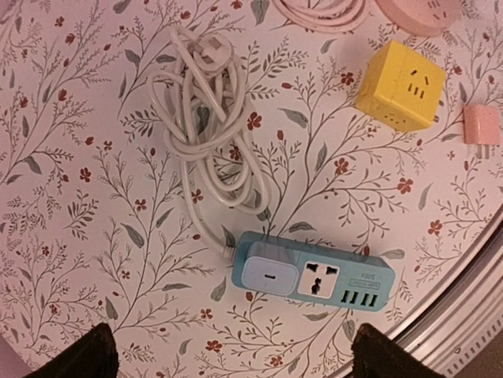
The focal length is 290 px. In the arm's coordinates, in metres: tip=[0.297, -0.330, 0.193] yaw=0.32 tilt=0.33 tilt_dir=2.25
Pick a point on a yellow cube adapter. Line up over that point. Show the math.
Yellow cube adapter: pixel (403, 83)
Going straight down, the gripper lands at: (257, 226)
Gap right in the image ≈ 0.124 m
Gap up in the image ≈ 0.132 m
Image right, in the arm's axes = (cos(yaw), sin(yaw)) = (cos(0.32), sin(0.32)) = (0.949, 0.315)
Image up, in the arm's axes = (-sin(yaw), cos(yaw)) = (-0.315, 0.949)
Move = gap right · image right + gap up · image up = 0.124 · (0.949, 0.315) + 0.132 · (-0.315, 0.949) = (0.076, 0.164) m
Goal = tip + move = (0.297, -0.330) + (0.076, 0.164) = (0.373, -0.166) m
Length of the move = √(0.076² + 0.164²) = 0.181 m
Lined up before moving (within 0.02 m)? 0.181 ≥ 0.02, so no
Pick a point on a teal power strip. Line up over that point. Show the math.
Teal power strip: pixel (274, 266)
Going straight down, the gripper lands at: (257, 226)
Gap right in the image ≈ 0.017 m
Gap up in the image ≈ -0.014 m
Image right, in the arm's axes = (cos(yaw), sin(yaw)) = (cos(0.32), sin(0.32)) = (0.949, 0.315)
Image up, in the arm's axes = (-sin(yaw), cos(yaw)) = (-0.315, 0.949)
Move = gap right · image right + gap up · image up = 0.017 · (0.949, 0.315) + (-0.014) · (-0.315, 0.949) = (0.021, -0.008) m
Goal = tip + move = (0.297, -0.330) + (0.021, -0.008) = (0.318, -0.338) m
Length of the move = √(0.021² + (-0.008)²) = 0.022 m
Lined up before moving (within 0.02 m)? 0.022 ≥ 0.02, so no
